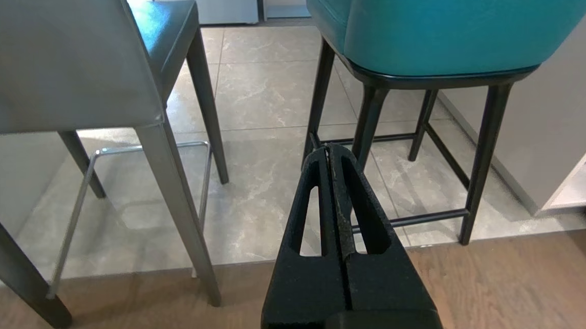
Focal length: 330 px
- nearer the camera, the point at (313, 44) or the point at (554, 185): The point at (554, 185)
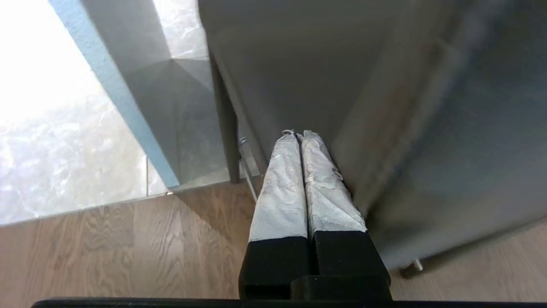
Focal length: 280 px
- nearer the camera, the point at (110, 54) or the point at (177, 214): The point at (110, 54)
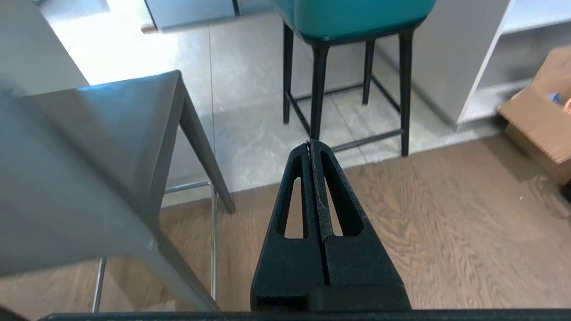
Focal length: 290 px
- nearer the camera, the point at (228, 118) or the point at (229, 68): The point at (228, 118)
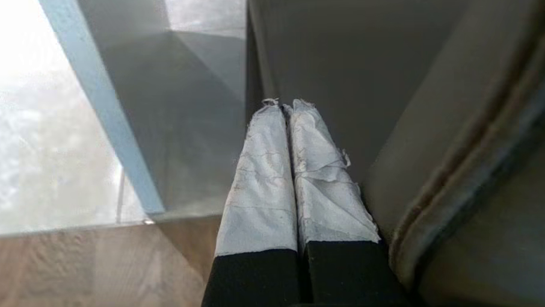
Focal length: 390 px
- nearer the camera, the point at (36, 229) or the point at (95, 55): The point at (95, 55)
